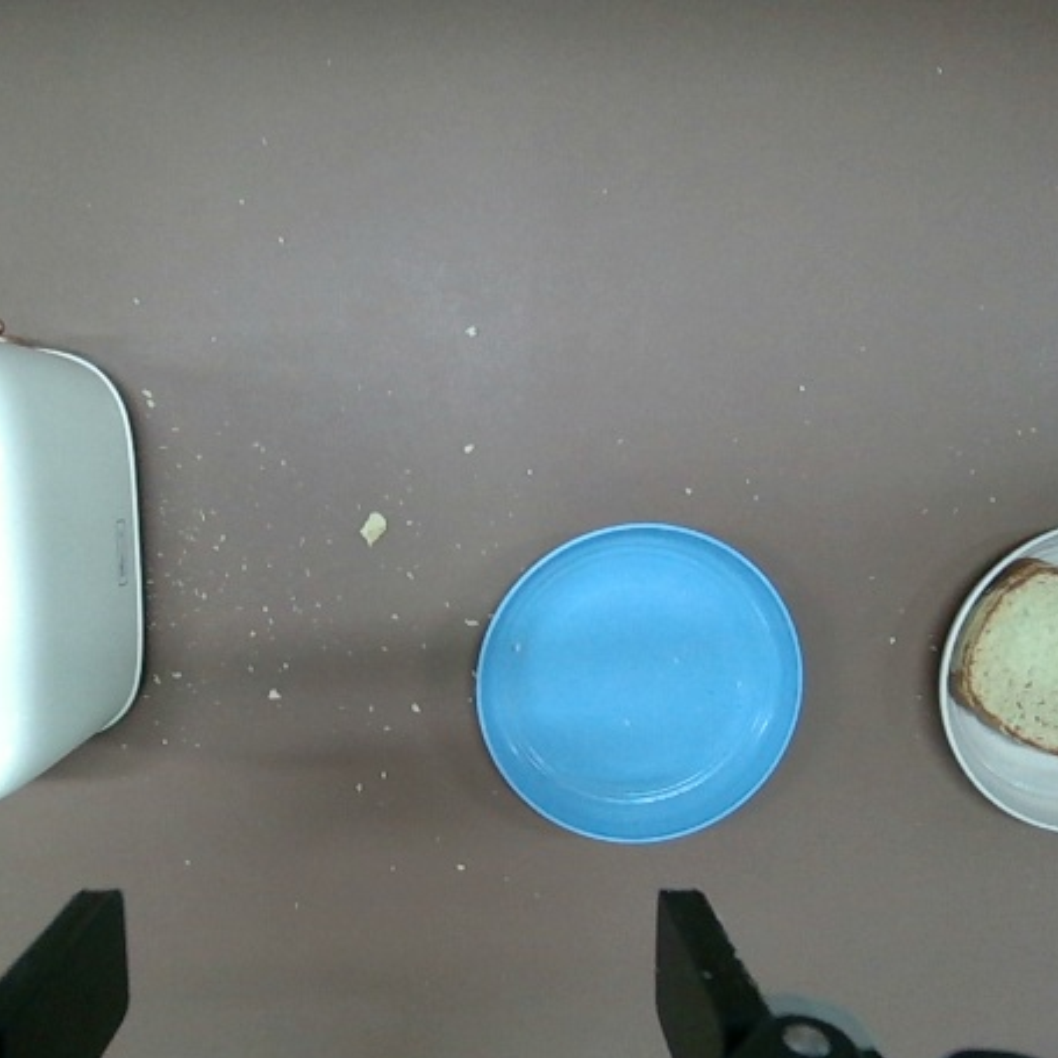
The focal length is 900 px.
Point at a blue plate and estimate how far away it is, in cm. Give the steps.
Pixel: (638, 680)
Edges: (477, 682), (801, 682)
Size in the image = 801 - 477 = 324 px
Actual size ≈ 19.7 cm
Depth = focal length * actual size / size in the image = 900 * 19.7 / 324 = 54.7 cm
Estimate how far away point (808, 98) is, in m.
0.526
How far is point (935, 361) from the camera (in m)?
0.547
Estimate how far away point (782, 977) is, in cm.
59.7
